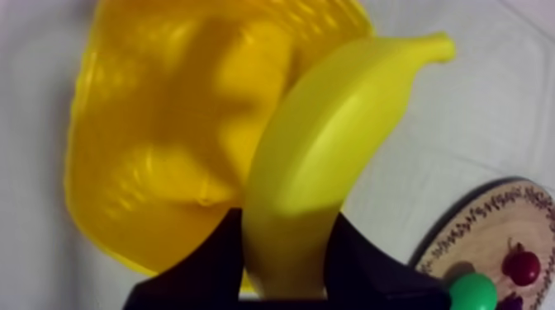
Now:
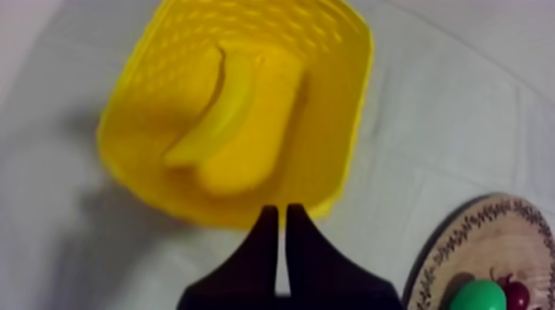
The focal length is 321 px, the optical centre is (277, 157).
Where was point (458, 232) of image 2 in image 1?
[461, 225]
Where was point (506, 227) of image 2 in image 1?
[513, 215]
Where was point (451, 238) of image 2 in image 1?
[453, 231]
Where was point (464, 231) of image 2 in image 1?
[467, 223]
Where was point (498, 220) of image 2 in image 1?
[505, 208]
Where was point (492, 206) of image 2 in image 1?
[501, 195]
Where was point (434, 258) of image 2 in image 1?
[433, 252]
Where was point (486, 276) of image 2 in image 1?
[485, 263]
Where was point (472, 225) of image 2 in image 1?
[477, 216]
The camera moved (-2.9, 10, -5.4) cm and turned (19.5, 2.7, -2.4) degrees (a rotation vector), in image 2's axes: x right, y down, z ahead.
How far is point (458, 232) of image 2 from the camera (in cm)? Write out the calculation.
Match in image 1: (461, 225)
Lens distortion: too large to triangulate
Estimated depth ≈ 34.1 cm
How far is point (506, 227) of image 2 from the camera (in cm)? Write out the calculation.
Match in image 1: (513, 215)
Lens distortion: too large to triangulate
Estimated depth ≈ 35.7 cm
